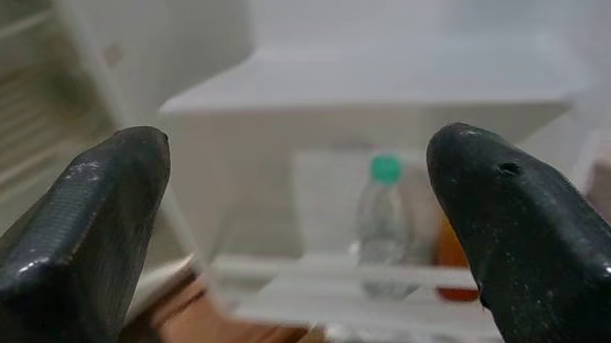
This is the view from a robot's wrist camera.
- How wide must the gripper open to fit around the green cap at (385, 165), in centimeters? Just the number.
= 2.8
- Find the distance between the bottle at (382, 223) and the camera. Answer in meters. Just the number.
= 0.445
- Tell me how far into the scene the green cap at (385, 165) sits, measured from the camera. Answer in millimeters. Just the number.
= 394
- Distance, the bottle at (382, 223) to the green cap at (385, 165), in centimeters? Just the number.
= 8.3
